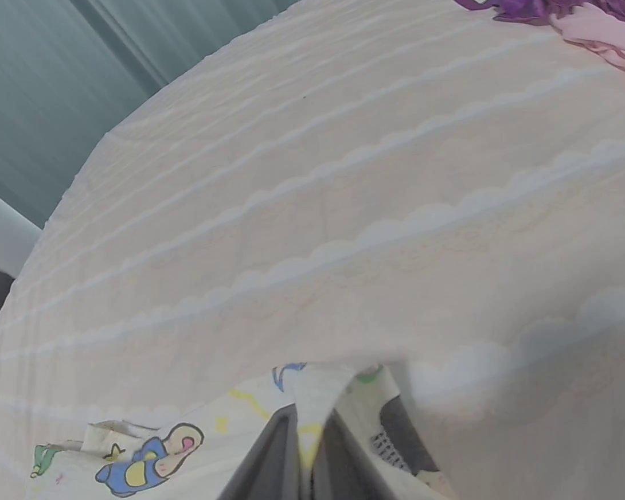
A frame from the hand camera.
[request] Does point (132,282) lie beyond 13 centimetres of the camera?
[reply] yep
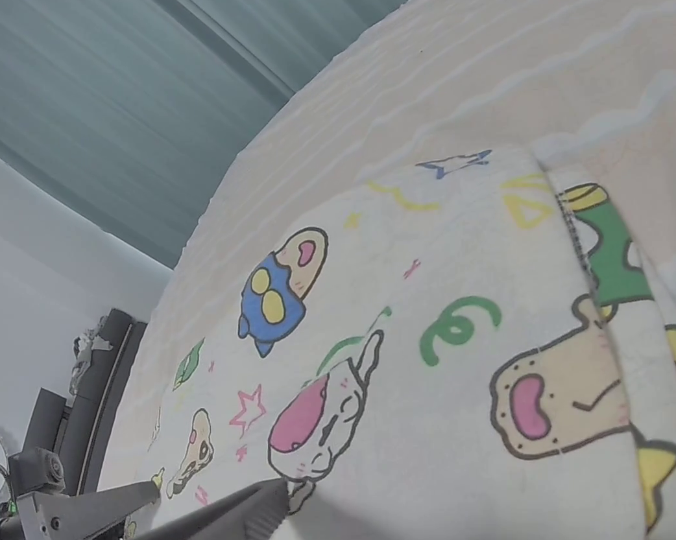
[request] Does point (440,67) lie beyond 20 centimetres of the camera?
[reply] yep
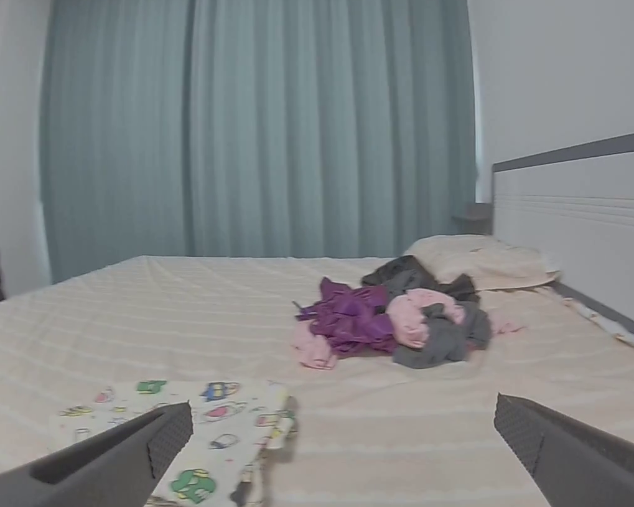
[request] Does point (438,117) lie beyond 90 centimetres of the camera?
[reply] yep
